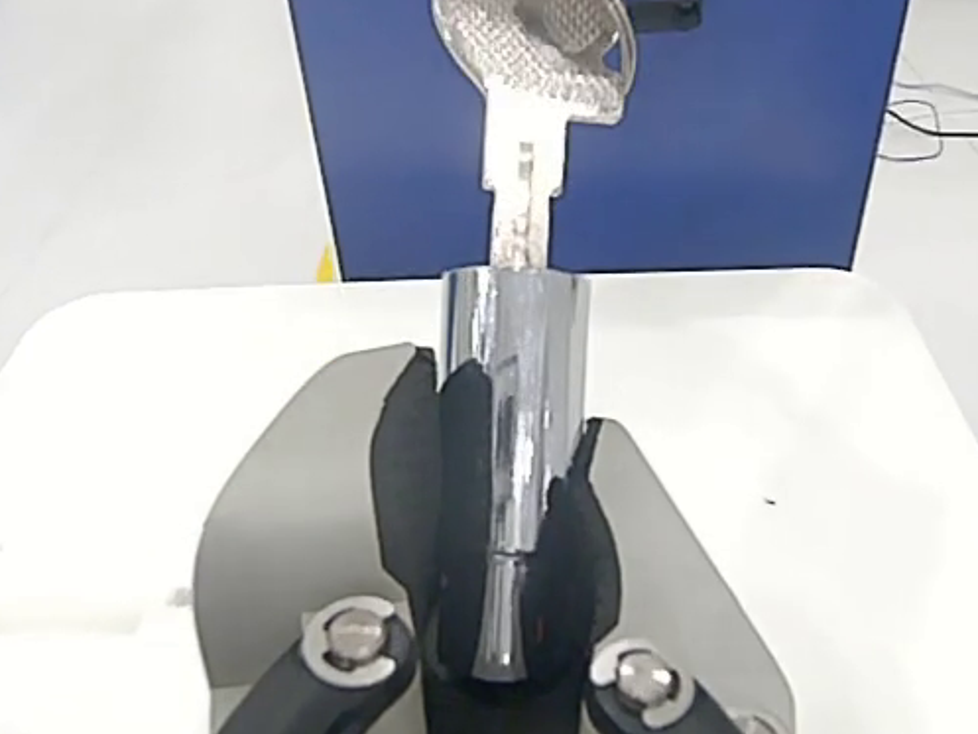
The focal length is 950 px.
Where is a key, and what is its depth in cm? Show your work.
Location: (544, 36)
Opposite edges: (474, 82), (635, 46)
Apparent span = sqrt((635 - 474)**2 + (82 - 46)**2) = 165 px
Physical span ~ 2.3 cm
Distance = focal length * physical span / apparent span = 950 * 2.3 / 165 = 13.2 cm
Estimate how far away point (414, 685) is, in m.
0.086
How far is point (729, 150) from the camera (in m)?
0.663
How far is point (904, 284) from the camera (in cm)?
170.7
